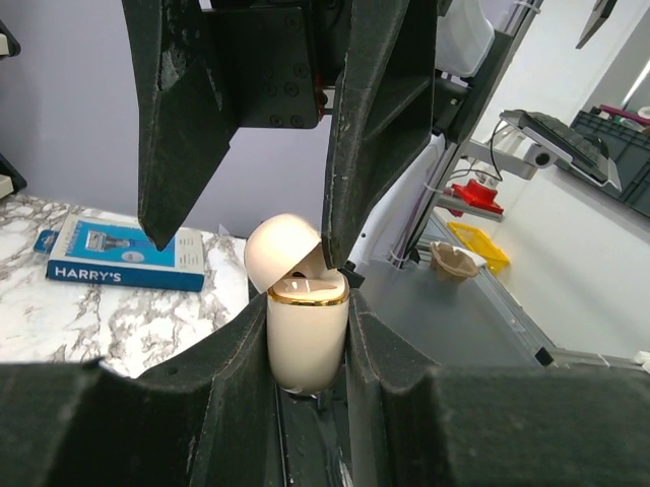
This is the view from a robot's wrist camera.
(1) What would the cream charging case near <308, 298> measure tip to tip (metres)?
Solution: 0.055
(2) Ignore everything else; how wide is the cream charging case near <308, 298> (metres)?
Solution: 0.026
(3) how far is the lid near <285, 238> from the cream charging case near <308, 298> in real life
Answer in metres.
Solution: 0.019
